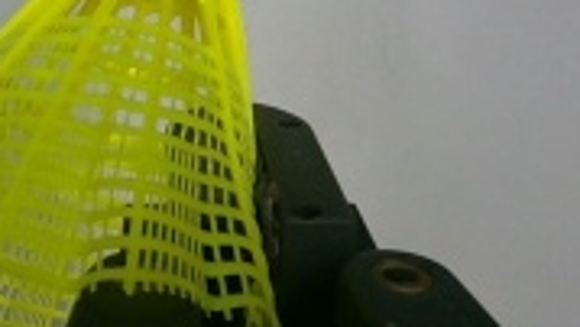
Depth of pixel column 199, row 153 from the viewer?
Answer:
~81 mm.
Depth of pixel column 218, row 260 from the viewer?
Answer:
~76 mm.
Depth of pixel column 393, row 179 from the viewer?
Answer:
~247 mm.
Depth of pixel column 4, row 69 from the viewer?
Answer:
~74 mm.
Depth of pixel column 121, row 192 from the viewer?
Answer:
~77 mm.
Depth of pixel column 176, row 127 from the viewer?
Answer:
~82 mm.
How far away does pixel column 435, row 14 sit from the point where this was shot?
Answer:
~255 mm.
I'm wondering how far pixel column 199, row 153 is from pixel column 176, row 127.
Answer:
~5 mm.
